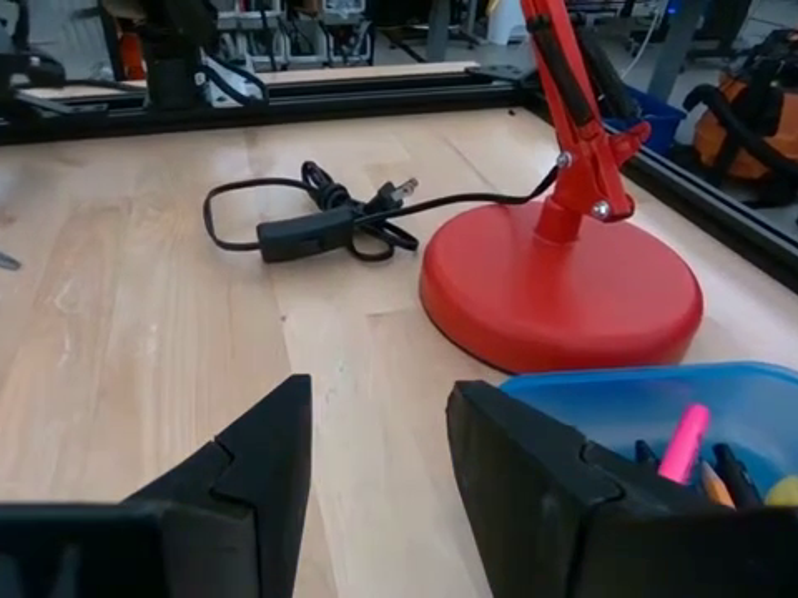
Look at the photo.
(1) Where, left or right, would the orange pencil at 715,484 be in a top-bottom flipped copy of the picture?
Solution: right
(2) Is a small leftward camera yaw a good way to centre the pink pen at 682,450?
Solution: no
